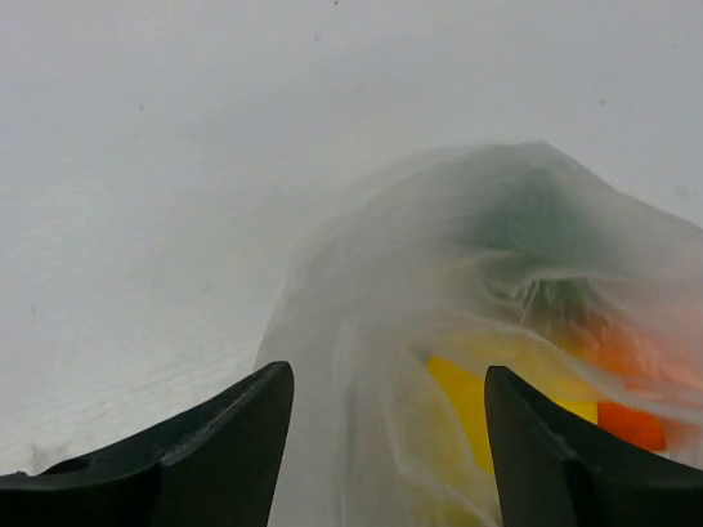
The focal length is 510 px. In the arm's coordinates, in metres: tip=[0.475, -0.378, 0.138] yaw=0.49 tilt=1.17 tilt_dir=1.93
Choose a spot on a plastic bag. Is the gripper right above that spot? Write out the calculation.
Plastic bag: pixel (477, 258)
Where the gripper would land: (338, 402)
Offset right in the image: about 0.065 m
Offset up in the image: about 0.072 m
Image right, in the arm's axes = (cos(yaw), sin(yaw)) = (cos(0.49), sin(0.49)) = (0.882, 0.471)
Image up, in the arm's axes = (-sin(yaw), cos(yaw)) = (-0.471, 0.882)
Move = offset right * image right + offset up * image up = 0.065 * (0.882, 0.471) + 0.072 * (-0.471, 0.882) = (0.023, 0.094) m
Target = tip + move = (0.475, -0.378) + (0.023, 0.094) = (0.498, -0.284) m
Length of the move = sqrt(0.023^2 + 0.094^2) = 0.097 m
Lined up (within 0.02 m)? 0.097 >= 0.02, so no
